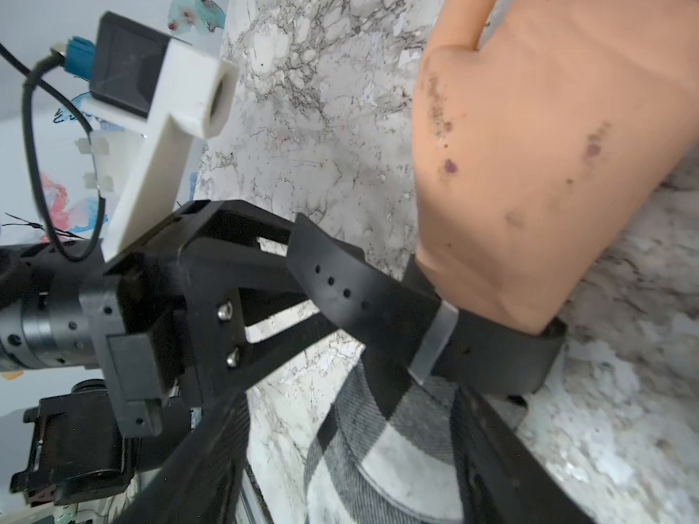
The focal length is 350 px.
How do I reposition the tool tip sideways and up or down so it's aimed at the black wristwatch at (442, 341)?
30 millimeters to the right, 10 millimeters up.
what is distance of the black wristwatch at (442, 341) to the camera
103 millimeters.
